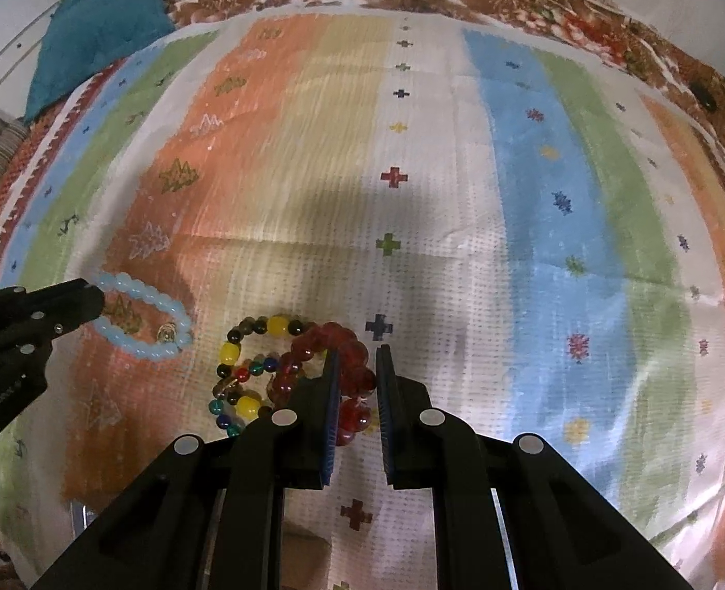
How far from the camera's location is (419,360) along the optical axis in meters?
0.180

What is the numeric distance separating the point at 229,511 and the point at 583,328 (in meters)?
0.224

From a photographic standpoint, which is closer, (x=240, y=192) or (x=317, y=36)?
(x=240, y=192)

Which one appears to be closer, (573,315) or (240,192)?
(573,315)

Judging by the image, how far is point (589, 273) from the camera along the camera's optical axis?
0.195 metres

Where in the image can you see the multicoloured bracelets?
(247, 373)

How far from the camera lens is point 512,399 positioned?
0.556 feet

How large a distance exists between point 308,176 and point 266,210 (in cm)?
4.2

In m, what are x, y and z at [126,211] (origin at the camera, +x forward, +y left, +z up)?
(0.223, 0.214, 0.072)

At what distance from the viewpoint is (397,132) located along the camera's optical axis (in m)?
0.243

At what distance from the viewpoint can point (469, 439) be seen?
0.228ft

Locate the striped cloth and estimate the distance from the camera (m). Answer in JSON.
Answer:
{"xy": [519, 176], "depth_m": 0.225}

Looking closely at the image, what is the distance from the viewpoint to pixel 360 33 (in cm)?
31.2

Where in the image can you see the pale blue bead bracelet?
(143, 318)

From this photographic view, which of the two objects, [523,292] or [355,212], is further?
[355,212]

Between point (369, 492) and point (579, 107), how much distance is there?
0.441 meters

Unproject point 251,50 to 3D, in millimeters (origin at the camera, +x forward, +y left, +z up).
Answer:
(305, 146, 315)

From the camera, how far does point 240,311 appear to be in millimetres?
195

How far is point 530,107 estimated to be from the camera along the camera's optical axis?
0.857ft

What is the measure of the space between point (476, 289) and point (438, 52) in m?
0.307
